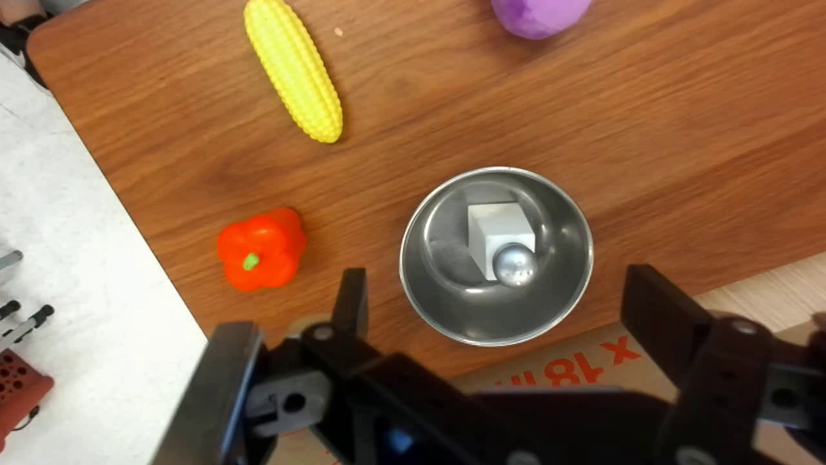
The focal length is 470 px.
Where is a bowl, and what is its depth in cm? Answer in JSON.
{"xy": [487, 320], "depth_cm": 34.2}
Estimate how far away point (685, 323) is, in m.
0.13
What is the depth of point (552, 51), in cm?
31.1
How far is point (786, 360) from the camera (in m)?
0.11
